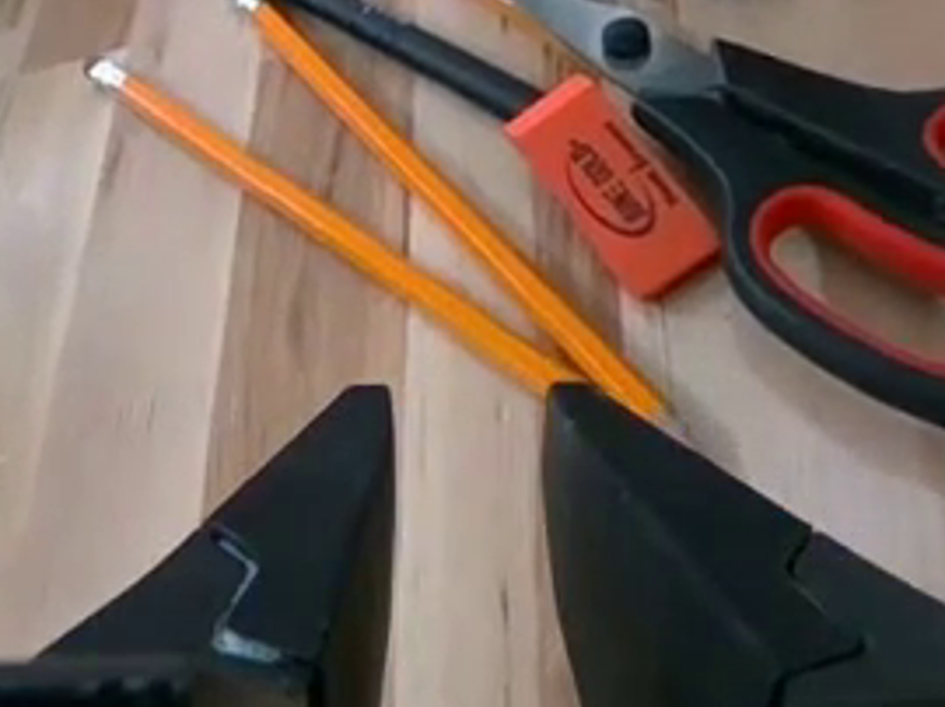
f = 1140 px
The object referred to as the orange eraser is roughly 5 cm long.
The orange eraser measures 2 cm across.
